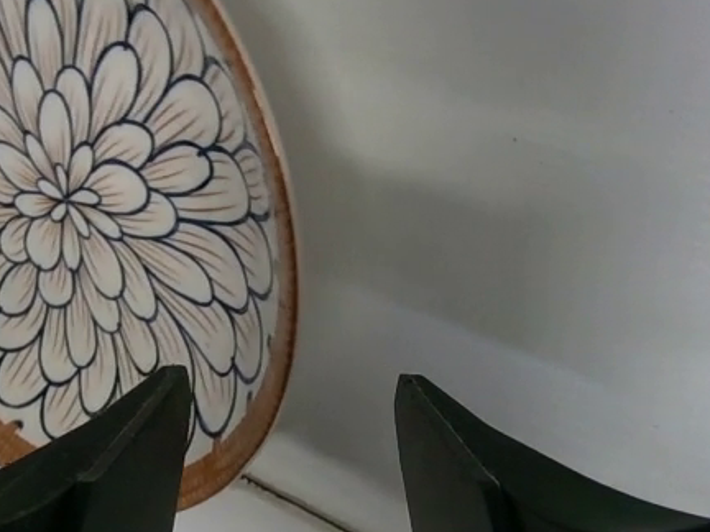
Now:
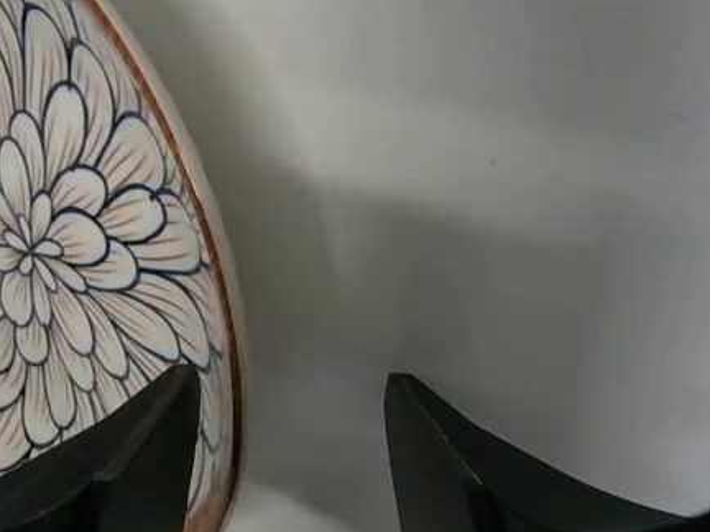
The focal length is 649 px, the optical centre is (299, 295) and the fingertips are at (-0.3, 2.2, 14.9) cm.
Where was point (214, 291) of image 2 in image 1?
[263, 239]
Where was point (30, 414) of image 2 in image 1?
[47, 354]
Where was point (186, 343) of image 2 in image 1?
[221, 288]
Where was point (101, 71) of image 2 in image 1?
[163, 34]
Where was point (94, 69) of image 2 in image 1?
[156, 32]
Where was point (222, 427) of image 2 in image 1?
[261, 360]
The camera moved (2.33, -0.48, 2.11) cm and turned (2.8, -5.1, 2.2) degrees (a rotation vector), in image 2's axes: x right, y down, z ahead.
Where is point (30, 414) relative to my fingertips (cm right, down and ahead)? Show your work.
Match in image 1: (47, 354)
Lens distortion: small
With the camera's turn undone = (47, 354) rotated by (-2.8, 5.1, -2.2) degrees = (113, 392)
Parallax in x = 113 - 30 = 83 px
Pixels from centre = 113 - 299 = -186 px
Depth = (focal length * move right - pixels from centre * move ahead) / parallax = (649 * 2.33 - (-186) * 2.11) / 83 = (1512.17 - (-392.46)) / 83 = 1904.63 / 83 = 22.9 cm
Right of the camera = (x - centre x) * depth / focal length = (30 - 299) * 22.9 / 649 = -9.5 cm
Down from the camera = (y - centre y) * depth / focal length = (414 - 295) * 22.9 / 649 = 4.2 cm
From the fingertips = (right, down, depth) - fingertips = (-9.5, 4.2, 22.9) - (-0.3, 2.2, 14.9) = (-9.2, 2.0, 8.0) cm
If I closed now, would that point be between the fingertips? no
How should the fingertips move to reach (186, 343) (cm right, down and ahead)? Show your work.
Match in image 1: (221, 288)
Lens distortion: small
With the camera's turn undone = (221, 288) rotated by (-2.8, 5.1, -2.2) degrees = (279, 322)
Parallax in x = 279 - 186 = 93 px
Pixels from centre = 279 - 299 = -20 px
Depth = (focal length * move right - pixels from centre * move ahead) / parallax = (649 * 2.33 - (-20) * 2.11) / 93 = (1512.17 - (-42.2)) / 93 = 1554.37 / 93 = 16.7 cm
Right of the camera = (x - centre x) * depth / focal length = (186 - 299) * 16.7 / 649 = -2.9 cm
Down from the camera = (y - centre y) * depth / focal length = (343 - 295) * 16.7 / 649 = 1.2 cm
From the fingertips = (right, down, depth) - fingertips = (-2.9, 1.2, 16.7) - (-0.3, 2.2, 14.9) = (-2.6, -1.0, 1.8) cm
If I closed now, would that point be between the fingertips? no
